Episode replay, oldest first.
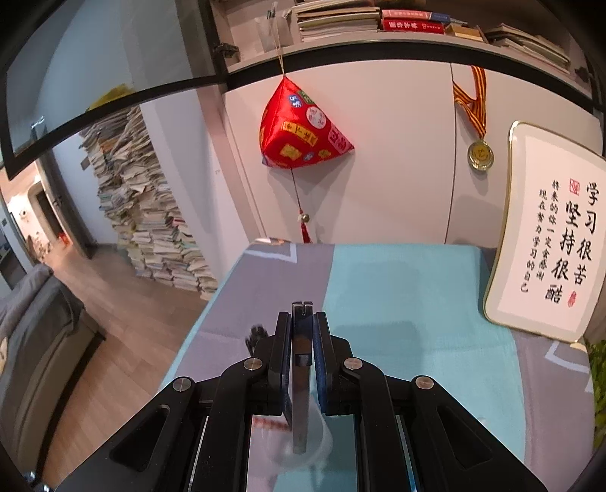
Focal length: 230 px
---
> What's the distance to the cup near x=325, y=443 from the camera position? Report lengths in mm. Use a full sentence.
From the lens, the cup near x=325, y=443 is about 159 mm away.
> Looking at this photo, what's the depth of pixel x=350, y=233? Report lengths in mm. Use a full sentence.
Along the camera's viewing axis, pixel x=350, y=233 is 604 mm out.
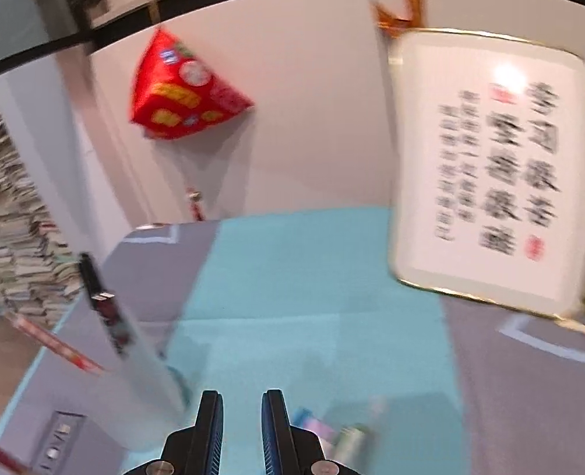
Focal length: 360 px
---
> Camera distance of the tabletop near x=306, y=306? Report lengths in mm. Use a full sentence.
From where the picture was taken, the tabletop near x=306, y=306 is about 324 mm away.
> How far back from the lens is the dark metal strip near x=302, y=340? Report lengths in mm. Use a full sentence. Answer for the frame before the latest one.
The dark metal strip near x=302, y=340 has a depth from the camera of 111 mm.
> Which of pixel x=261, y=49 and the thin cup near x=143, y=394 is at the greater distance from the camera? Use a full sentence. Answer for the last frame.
Comparing how far pixel x=261, y=49 and the thin cup near x=143, y=394 are from the camera, the farther is pixel x=261, y=49.
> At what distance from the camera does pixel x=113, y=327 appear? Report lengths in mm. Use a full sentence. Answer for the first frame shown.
The depth of pixel x=113, y=327 is 1053 mm.
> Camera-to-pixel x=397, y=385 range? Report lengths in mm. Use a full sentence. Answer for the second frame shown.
From the look of it, pixel x=397, y=385 is 241 mm from the camera.
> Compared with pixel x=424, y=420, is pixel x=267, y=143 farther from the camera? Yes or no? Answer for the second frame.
Yes.
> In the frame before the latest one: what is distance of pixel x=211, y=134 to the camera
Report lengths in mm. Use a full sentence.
Seen from the camera, pixel x=211, y=134 lies at a depth of 465 mm.
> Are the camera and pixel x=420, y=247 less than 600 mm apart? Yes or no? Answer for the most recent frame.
Yes.
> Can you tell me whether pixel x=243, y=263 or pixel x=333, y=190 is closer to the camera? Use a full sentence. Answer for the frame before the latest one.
Between pixel x=243, y=263 and pixel x=333, y=190, the one more in the foreground is pixel x=243, y=263.
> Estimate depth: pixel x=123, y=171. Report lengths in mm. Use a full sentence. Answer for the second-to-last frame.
The range from the camera to pixel x=123, y=171 is 762 mm.
